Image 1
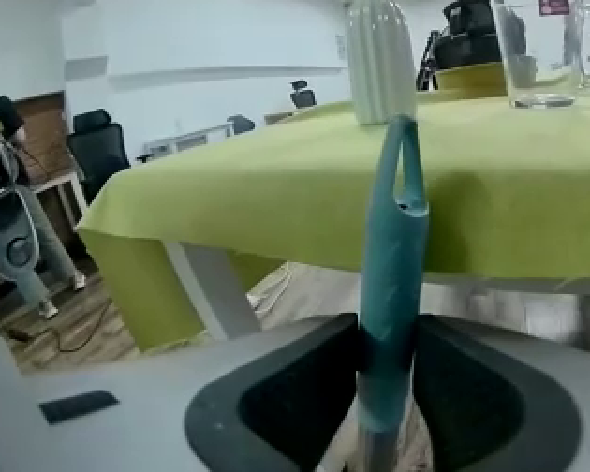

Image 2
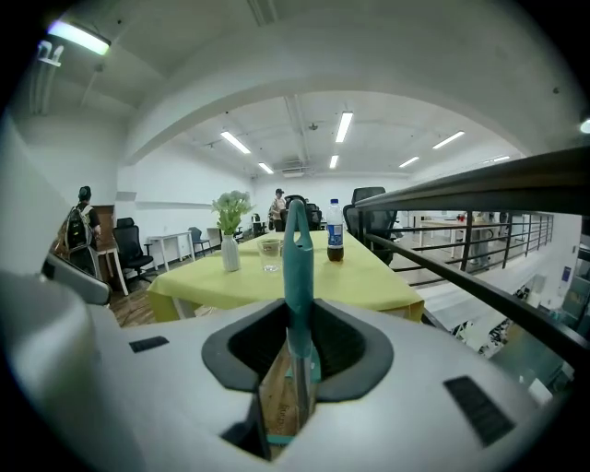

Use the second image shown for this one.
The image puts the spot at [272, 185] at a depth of 610.4 cm.
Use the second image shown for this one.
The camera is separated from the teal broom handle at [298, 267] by 9.1 cm.
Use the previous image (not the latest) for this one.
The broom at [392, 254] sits 8.9 cm from the camera.
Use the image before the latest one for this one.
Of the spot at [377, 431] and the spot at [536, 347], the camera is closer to the spot at [536, 347].
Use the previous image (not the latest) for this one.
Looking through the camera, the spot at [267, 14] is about 362.9 cm away.
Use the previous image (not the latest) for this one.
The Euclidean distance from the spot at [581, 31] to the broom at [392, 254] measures 23.6 cm.
